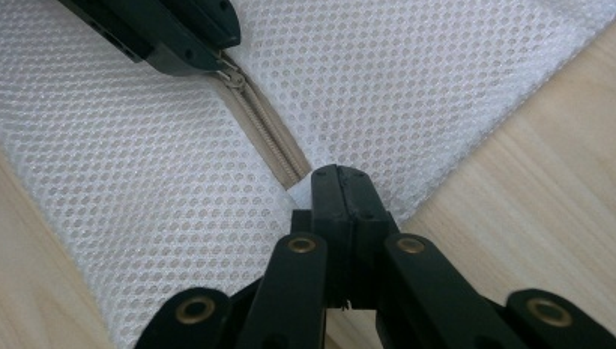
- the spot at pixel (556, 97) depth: 4.7in
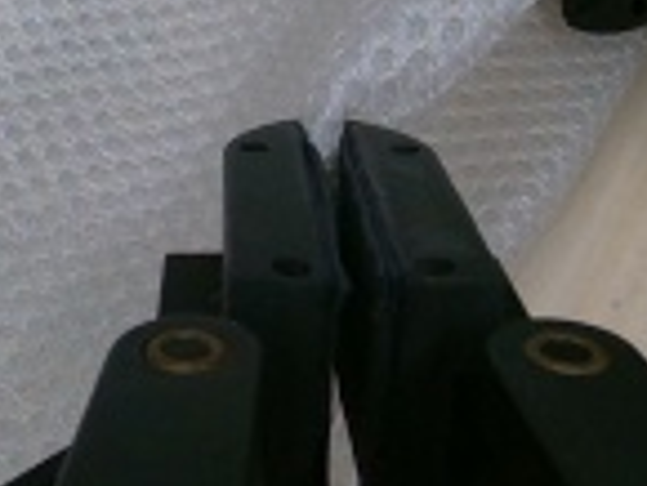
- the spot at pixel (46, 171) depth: 5.5in
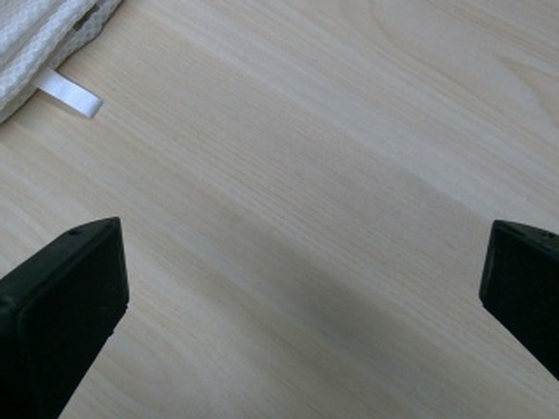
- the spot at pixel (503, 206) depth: 6.4in
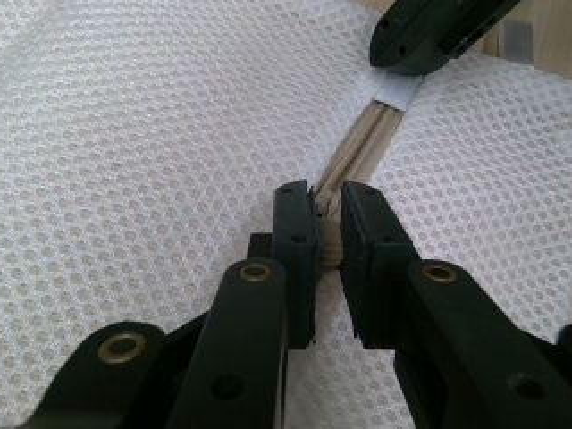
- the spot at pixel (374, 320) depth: 2.9in
